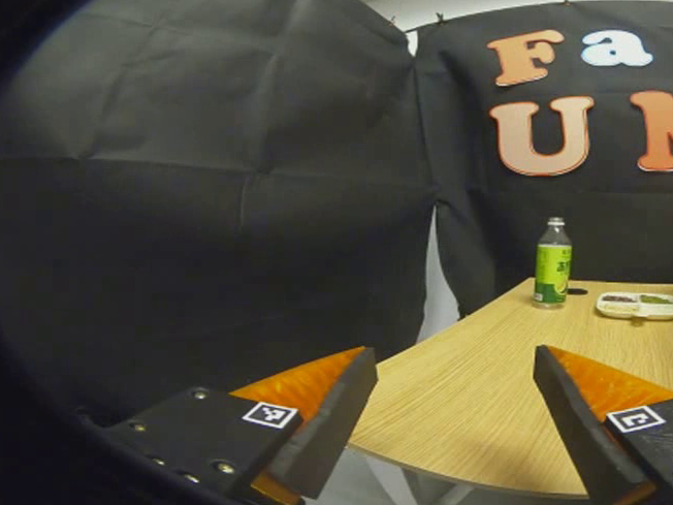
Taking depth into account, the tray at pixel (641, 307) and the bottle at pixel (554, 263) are 21.0 centimeters apart.
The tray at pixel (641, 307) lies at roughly 41.1 centimeters from the camera.
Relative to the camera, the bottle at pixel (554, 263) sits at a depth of 50.6 centimeters.
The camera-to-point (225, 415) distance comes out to 8.9 centimeters.
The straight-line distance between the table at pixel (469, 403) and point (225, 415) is 29.4 centimeters.
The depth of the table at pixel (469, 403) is 29.7 centimeters.
